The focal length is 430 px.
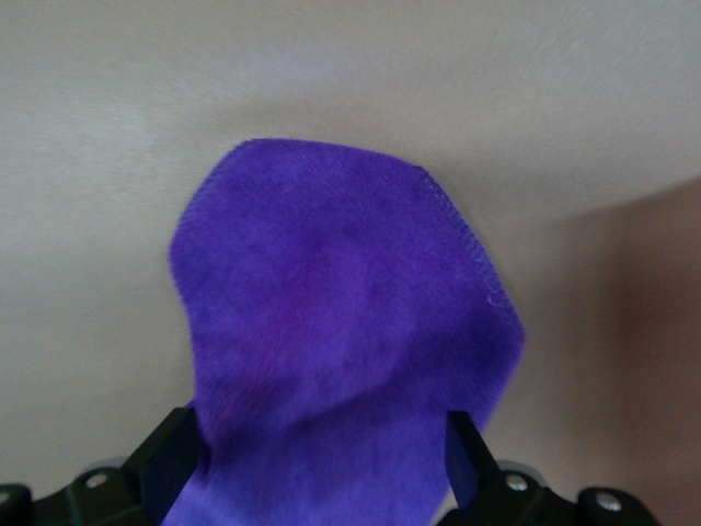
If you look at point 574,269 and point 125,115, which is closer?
point 125,115

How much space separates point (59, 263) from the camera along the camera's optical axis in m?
0.173

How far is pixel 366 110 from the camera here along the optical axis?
0.164 metres

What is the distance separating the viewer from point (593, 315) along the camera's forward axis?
0.614ft

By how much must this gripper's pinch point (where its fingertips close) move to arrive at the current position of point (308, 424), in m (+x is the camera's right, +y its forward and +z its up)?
(-0.008, 0.011, -0.006)

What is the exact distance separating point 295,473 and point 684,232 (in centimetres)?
19.4

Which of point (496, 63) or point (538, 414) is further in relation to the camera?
point (538, 414)

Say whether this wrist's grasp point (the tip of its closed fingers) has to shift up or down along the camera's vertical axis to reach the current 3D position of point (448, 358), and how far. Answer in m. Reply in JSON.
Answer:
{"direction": "up", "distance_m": 0.020}

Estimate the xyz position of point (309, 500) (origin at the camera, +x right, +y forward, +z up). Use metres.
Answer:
(-0.018, 0.175, -0.098)

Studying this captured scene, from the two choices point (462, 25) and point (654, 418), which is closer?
point (462, 25)

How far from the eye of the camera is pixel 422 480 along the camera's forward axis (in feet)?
0.596

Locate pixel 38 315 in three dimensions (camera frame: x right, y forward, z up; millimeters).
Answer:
(-133, 177, -21)

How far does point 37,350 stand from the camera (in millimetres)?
181

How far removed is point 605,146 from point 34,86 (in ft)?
0.731

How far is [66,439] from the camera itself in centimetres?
19.1

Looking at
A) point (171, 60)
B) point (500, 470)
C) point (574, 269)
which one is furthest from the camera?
point (574, 269)

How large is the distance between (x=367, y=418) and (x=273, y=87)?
0.138 m

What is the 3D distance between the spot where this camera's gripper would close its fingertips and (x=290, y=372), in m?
0.023

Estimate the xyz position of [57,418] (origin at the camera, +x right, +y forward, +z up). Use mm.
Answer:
(-133, 188, -69)

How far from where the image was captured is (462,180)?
0.171 metres

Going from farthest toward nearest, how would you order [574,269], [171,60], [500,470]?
[574,269] > [171,60] > [500,470]

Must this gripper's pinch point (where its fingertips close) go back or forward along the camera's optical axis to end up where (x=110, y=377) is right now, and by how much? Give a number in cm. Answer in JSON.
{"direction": "forward", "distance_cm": 2.1}

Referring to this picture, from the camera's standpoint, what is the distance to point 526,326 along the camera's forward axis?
187mm

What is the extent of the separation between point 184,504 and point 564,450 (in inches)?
6.77

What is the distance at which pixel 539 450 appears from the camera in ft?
0.663

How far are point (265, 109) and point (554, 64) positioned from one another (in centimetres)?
11.3
